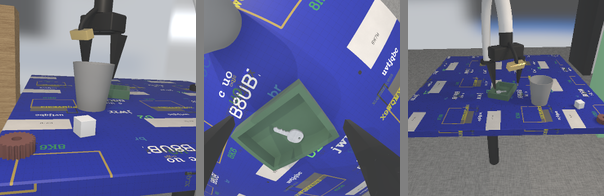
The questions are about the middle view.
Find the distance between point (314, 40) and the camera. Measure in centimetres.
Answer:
13.8 cm
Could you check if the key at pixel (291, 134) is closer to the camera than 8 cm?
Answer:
no
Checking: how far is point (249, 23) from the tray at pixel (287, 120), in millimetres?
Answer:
139 mm
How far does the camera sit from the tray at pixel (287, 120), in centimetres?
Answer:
17.0 cm
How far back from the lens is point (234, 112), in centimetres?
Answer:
16.2 cm
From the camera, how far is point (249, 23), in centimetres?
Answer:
12.2 cm
